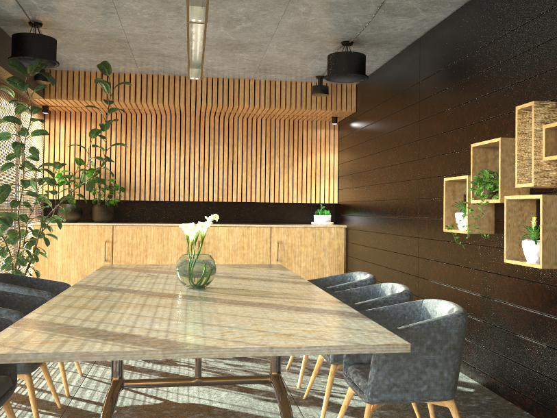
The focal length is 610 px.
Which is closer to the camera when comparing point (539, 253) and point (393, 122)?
point (539, 253)

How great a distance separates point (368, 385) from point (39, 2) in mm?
4820

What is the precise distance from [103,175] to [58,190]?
75 cm

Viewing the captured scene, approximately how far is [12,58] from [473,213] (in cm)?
491

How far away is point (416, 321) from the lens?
13.2ft

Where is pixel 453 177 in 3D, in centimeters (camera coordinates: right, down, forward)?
(155, -28, 533)

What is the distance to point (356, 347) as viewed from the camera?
2627 millimetres

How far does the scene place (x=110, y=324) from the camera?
3.05 m

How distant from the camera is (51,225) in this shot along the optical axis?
9313 millimetres

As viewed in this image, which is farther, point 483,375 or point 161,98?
point 161,98

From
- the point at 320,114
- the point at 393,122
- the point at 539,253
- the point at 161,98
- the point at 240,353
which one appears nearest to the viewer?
the point at 240,353

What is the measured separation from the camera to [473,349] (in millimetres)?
5453

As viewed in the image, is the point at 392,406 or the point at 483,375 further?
the point at 483,375

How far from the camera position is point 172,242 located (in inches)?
377

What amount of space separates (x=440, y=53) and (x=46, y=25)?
4253mm

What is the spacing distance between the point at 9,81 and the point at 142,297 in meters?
3.93

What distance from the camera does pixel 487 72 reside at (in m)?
5.24

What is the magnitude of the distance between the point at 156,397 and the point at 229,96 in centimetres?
532

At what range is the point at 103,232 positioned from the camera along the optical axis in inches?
371

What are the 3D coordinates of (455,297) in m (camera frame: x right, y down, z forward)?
(1.71, 0.86, 5.84)

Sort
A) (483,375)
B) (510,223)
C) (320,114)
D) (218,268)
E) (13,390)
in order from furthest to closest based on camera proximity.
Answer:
(320,114), (218,268), (483,375), (510,223), (13,390)

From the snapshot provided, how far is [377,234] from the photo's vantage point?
830 cm

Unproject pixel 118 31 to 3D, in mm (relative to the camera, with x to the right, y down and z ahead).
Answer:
(-1807, -1998, 6861)
